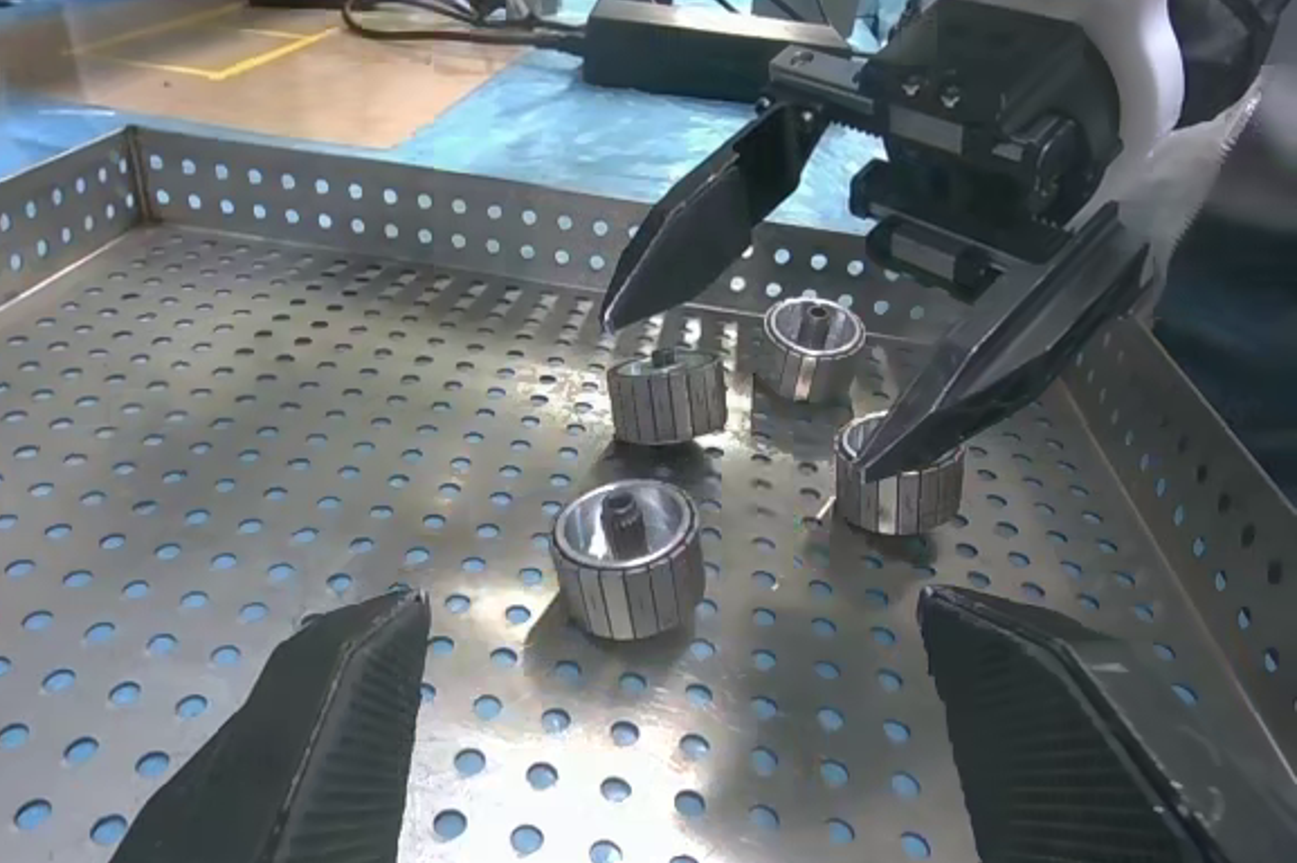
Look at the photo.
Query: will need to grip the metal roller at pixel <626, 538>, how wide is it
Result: 1.3 in.
